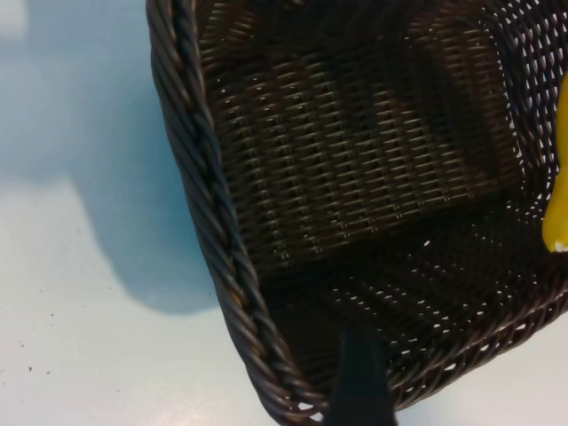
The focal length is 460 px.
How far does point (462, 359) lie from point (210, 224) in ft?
0.341

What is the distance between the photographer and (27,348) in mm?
165

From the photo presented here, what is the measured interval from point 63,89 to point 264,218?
9.1cm

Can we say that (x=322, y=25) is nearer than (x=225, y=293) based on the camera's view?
No

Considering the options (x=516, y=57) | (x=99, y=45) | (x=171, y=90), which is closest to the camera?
(x=171, y=90)

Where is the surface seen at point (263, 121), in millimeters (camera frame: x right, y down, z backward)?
(-11, -34, -197)

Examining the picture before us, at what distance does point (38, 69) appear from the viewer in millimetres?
167

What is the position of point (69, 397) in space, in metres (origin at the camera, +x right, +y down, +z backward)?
(-0.082, 0.073, -0.172)

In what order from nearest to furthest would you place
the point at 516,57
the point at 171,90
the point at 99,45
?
the point at 171,90, the point at 99,45, the point at 516,57

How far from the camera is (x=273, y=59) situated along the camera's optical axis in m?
0.198

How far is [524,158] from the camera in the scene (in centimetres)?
25.6

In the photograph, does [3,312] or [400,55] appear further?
[400,55]

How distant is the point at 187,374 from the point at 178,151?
110 mm

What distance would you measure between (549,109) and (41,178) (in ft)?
0.789

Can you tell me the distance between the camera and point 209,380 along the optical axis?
0.199 m

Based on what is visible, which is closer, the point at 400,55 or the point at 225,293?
the point at 225,293

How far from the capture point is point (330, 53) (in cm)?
20.9

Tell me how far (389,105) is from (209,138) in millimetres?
121

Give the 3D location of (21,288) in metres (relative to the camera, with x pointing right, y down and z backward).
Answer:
(-0.095, 0.031, -0.164)

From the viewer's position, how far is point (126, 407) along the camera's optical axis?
0.181m

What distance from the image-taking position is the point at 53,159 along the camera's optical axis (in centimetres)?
16.9

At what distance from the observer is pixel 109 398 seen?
0.585 ft

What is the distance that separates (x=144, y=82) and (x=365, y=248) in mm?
121
